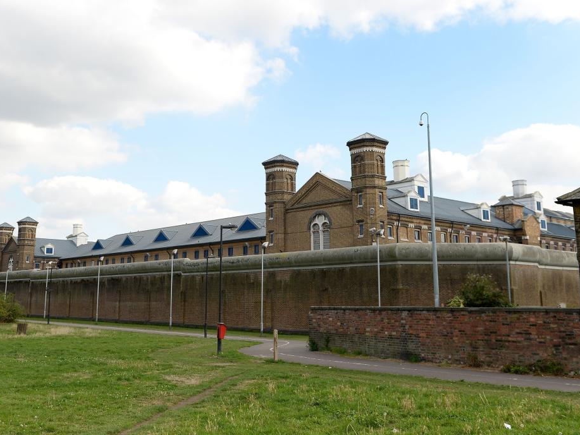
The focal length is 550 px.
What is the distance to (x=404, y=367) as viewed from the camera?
1677 centimetres

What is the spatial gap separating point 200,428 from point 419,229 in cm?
4700

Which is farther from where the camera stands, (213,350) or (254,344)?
(254,344)

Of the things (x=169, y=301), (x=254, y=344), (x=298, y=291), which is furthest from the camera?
(x=169, y=301)

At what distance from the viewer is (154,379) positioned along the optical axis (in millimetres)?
14918

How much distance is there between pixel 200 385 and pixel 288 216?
131 ft

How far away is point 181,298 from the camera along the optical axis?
4370 cm

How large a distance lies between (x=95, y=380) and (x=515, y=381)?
10.8m

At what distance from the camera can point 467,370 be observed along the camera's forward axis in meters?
16.1

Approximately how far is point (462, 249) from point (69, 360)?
72.6 ft

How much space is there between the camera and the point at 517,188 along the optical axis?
260ft

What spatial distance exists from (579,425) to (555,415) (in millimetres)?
528

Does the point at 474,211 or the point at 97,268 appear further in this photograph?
the point at 474,211

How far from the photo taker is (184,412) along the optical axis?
10.7m

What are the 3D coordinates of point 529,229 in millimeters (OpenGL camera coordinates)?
(28035, -1456, -65745)

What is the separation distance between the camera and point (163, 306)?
45344mm

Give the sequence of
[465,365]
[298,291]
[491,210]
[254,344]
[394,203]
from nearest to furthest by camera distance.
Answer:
1. [465,365]
2. [254,344]
3. [298,291]
4. [394,203]
5. [491,210]

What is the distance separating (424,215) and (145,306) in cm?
2805

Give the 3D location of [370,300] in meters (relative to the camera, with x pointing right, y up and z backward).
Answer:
(4.79, -4.90, -32.83)

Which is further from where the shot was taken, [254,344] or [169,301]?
[169,301]

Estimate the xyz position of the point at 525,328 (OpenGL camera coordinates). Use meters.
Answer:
(6.61, -3.13, -15.75)

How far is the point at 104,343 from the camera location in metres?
25.3

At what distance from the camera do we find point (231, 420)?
9.81 metres
